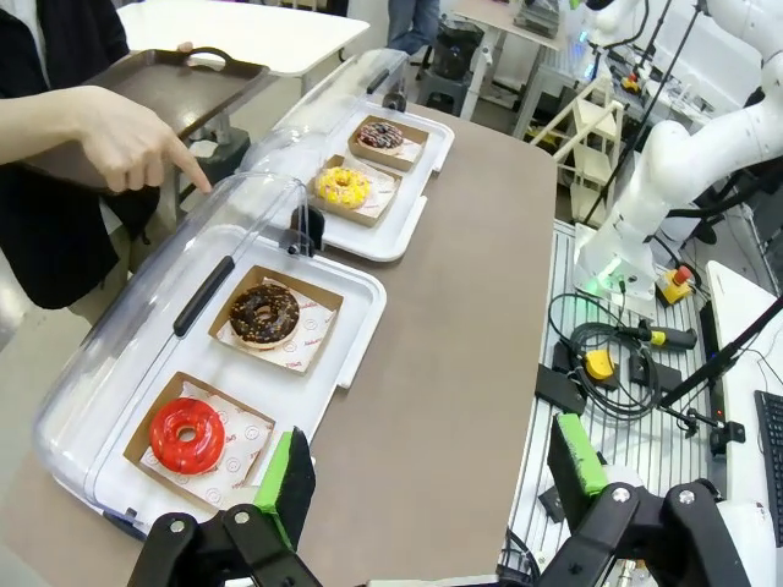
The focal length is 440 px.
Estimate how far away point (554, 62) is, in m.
1.891
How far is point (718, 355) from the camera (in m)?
0.576
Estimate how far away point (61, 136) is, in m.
0.331
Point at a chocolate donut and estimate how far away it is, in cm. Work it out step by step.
Location: (263, 312)
Endpoints: (229, 313), (299, 313)
Size in pixels = 299 - 229 = 70 px
True size ~ 9.5 cm
Depth = focal length * true size / size in pixels = 440 * 9.5 / 70 = 59.7 cm
